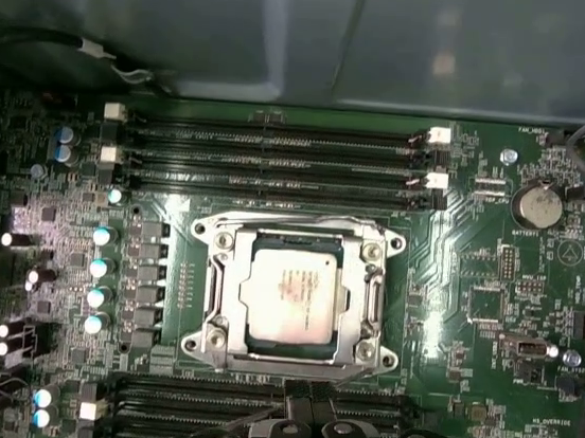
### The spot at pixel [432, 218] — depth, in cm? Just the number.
20.5

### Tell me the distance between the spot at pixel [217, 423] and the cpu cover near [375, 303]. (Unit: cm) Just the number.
9.3

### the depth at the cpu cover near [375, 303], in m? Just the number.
0.195

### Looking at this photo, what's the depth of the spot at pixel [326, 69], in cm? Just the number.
16.5

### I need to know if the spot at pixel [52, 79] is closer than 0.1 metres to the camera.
no

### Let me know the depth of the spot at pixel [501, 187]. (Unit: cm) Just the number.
20.7

